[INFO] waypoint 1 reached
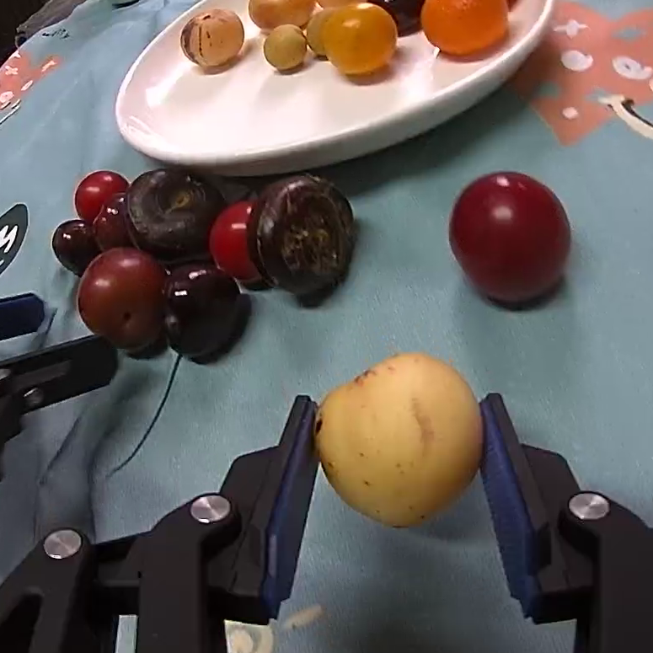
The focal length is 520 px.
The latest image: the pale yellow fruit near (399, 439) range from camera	0.097 m.
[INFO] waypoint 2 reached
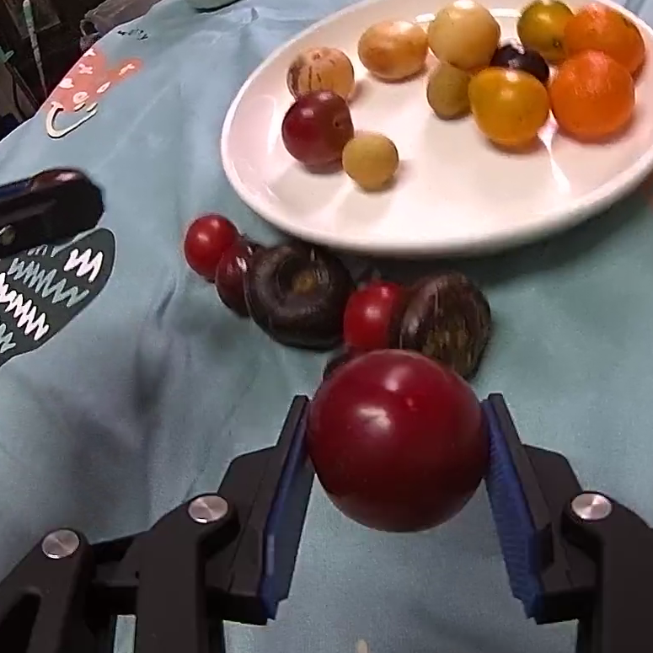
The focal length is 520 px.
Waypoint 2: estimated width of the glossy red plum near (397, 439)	0.037 m.
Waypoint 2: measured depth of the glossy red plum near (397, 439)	0.092 m.
